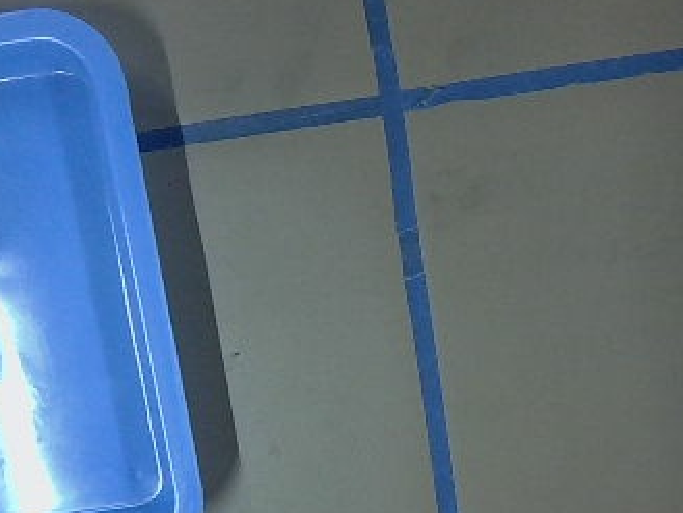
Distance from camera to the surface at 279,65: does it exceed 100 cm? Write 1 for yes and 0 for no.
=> 0
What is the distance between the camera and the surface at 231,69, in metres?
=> 0.464 m
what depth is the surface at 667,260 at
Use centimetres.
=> 46.6 cm
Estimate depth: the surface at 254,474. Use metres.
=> 0.489 m
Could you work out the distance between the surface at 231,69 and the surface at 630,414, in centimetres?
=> 26.1 cm
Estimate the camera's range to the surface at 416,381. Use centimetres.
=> 47.9 cm
